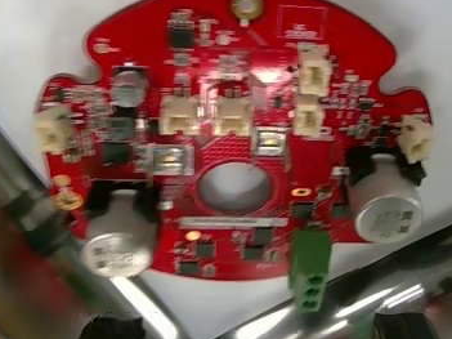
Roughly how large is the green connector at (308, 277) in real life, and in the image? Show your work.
Physical size ~ 2.2 cm
Edges: (305, 310), (313, 230)
Apparent size = sqrt((313 - 305)**2 + (310 - 230)**2) = 80 px
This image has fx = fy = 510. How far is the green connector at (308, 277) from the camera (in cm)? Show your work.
Depth = focal length * physical size / apparent size = 510 * 2.2 / 80 = 14.0 cm
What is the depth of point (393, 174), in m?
0.11
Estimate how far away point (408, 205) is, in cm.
11.1
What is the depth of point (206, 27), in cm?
10.2
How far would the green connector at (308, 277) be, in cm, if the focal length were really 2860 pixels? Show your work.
Depth = focal length * physical size / apparent size = 2860 * 2.2 / 80 = 78.7 cm
